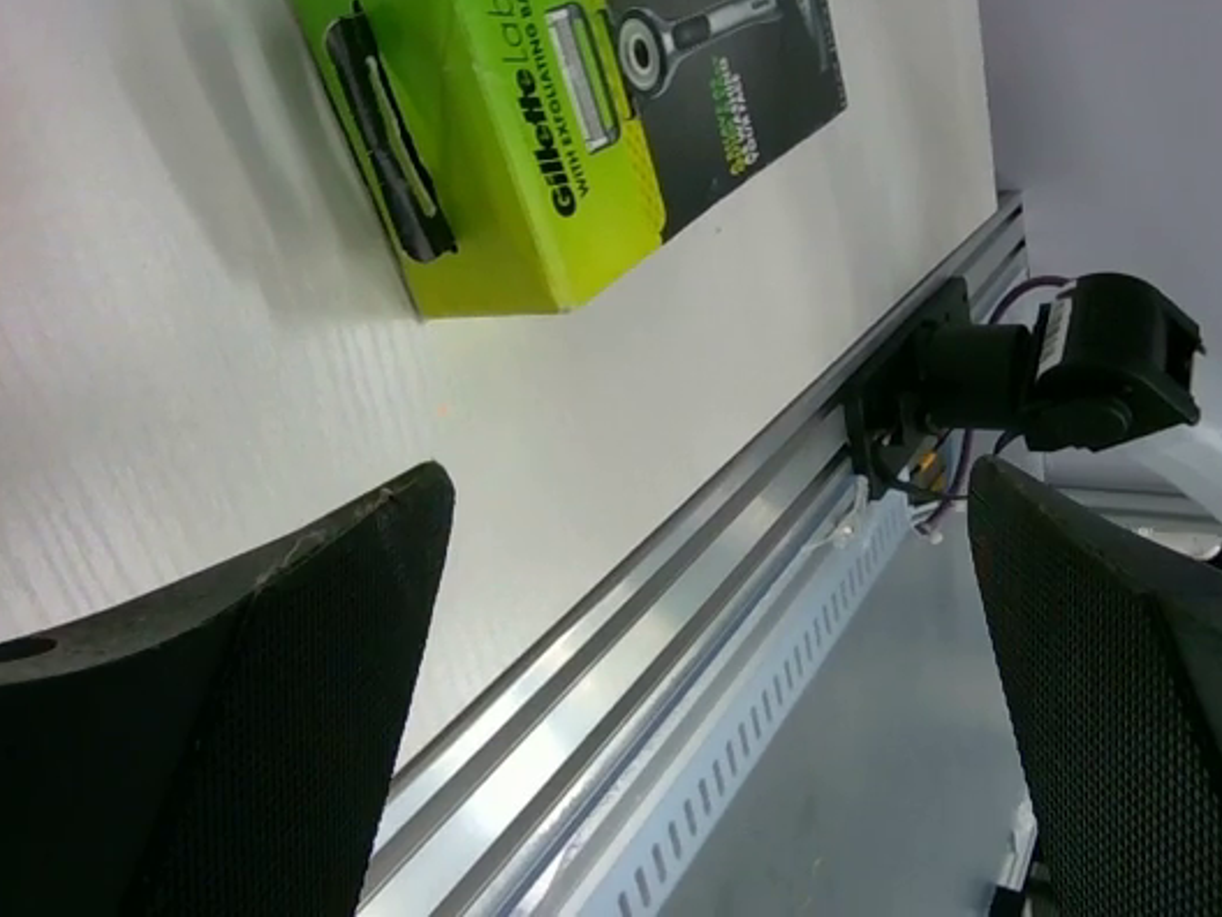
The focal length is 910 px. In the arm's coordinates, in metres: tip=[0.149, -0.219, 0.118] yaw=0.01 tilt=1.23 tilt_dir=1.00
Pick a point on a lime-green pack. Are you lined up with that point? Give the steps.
Lime-green pack: at (540, 128)
Going straight down, the gripper lands at: (286, 452)
Error right in the image ≈ 0.028 m
Error up in the image ≈ 0.075 m
Image right, in the arm's axes = (cos(yaw), sin(yaw)) = (cos(0.01), sin(0.01)) = (1.000, 0.010)
Image up, in the arm's axes = (-sin(yaw), cos(yaw)) = (-0.010, 1.000)
Move = error right × image right + error up × image up = 0.028 × (1.000, 0.010) + 0.075 × (-0.010, 1.000) = (0.027, 0.075) m
Goal = tip + move = (0.149, -0.219) + (0.027, 0.075) = (0.176, -0.144) m
Length of the move = √(0.027² + 0.075²) = 0.080 m
Lined up (within 0.02 m)? 0.080 ≥ 0.02, so no
